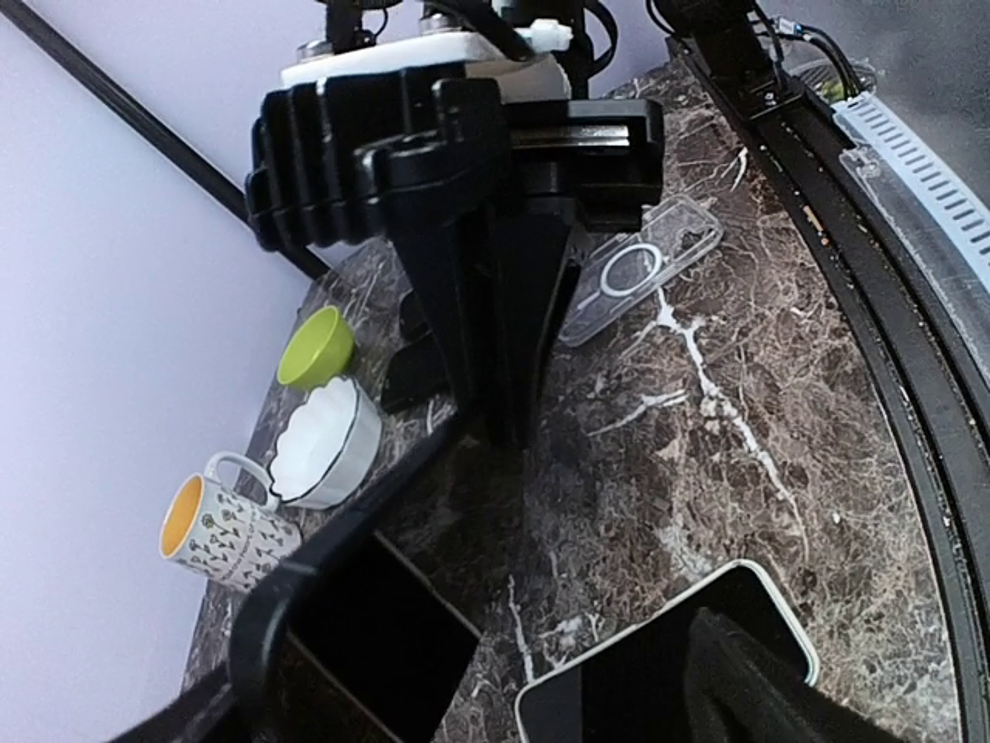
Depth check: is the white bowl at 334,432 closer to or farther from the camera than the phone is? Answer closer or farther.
Farther
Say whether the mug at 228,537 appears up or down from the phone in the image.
Up
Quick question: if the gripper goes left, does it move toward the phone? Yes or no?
No
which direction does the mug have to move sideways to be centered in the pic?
Right
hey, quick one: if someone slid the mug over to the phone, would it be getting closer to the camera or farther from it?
Closer
